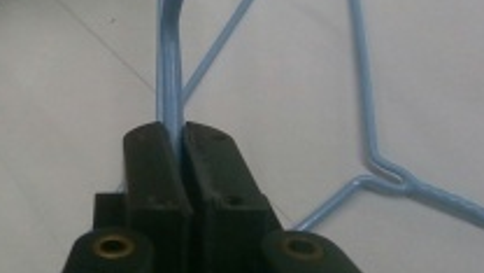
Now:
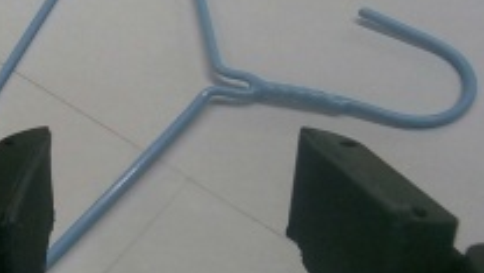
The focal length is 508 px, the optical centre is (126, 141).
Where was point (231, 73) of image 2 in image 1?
[386, 164]
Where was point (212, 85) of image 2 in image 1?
[365, 172]
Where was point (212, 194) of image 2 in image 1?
out of view
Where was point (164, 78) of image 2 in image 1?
[319, 152]
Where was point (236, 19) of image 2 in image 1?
[397, 102]
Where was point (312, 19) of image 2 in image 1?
[477, 118]
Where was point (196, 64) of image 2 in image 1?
[352, 143]
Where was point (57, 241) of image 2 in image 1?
out of view
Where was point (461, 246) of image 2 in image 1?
out of view
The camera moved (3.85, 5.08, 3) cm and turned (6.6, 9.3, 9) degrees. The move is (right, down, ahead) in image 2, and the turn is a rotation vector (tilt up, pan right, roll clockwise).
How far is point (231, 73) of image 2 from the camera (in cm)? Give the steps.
Match in image 1: (386, 164)
Lens distortion: small
Corrected for the turn = (386, 164) rotated by (-6.6, -9.3, -9) degrees = (296, 187)
Parallax in y = 187 - 73 = 114 px
Pixels from centre = 187 - 141 = 46 px
Depth = (focal length * move down - pixels from centre * move ahead) / parallax = (508 * 5.08 - 46 * 3) / 114 = (2580.64 - 138) / 114 = 2442.64 / 114 = 21.4 cm
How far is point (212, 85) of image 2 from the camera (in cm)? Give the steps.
Match in image 1: (365, 172)
Lens distortion: small
Corrected for the turn = (365, 172) rotated by (-6.6, -9.3, -9) degrees = (279, 198)
Parallax in y = 198 - 85 = 113 px
Pixels from centre = 198 - 141 = 57 px
Depth = (focal length * move down - pixels from centre * move ahead) / parallax = (508 * 5.08 - 57 * 3) / 113 = (2580.64 - 171) / 113 = 2409.64 / 113 = 21.3 cm
